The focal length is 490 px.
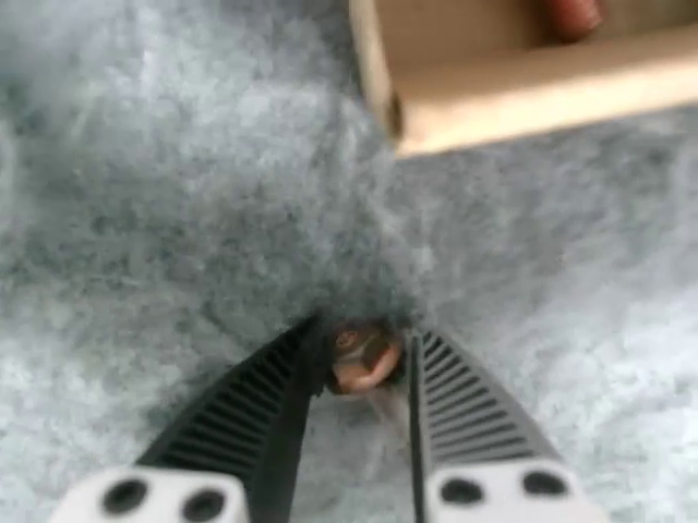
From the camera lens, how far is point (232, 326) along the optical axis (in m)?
0.133

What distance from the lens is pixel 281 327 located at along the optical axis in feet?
0.436

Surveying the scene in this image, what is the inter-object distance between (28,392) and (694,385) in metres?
0.189

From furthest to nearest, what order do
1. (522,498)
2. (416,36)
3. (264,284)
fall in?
1. (264,284)
2. (416,36)
3. (522,498)

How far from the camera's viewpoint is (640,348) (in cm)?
13.3

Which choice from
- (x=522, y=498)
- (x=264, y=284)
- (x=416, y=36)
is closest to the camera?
(x=522, y=498)

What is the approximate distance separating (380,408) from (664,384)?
0.080m

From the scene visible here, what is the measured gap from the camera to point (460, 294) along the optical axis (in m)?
0.128

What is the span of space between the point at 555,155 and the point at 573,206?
0.014 metres

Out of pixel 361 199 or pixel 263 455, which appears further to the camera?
pixel 361 199

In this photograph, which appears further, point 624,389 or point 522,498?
point 624,389

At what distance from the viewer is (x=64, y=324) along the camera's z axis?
13.4cm

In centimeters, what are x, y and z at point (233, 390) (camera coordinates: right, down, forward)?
(-2.3, 2.6, 10.0)

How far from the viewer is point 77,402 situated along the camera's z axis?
0.143 metres

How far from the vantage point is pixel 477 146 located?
0.114 m

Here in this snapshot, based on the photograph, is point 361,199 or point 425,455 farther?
point 361,199

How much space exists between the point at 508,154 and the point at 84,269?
4.33 inches

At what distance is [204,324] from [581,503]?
0.098 metres

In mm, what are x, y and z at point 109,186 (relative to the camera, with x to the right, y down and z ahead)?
(-58, -18, 120)

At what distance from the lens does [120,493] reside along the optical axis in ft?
0.243

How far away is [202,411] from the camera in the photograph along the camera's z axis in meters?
0.094

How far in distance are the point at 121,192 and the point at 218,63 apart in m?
0.039

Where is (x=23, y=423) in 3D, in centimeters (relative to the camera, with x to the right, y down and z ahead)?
(-9.7, 4.8, 14.6)
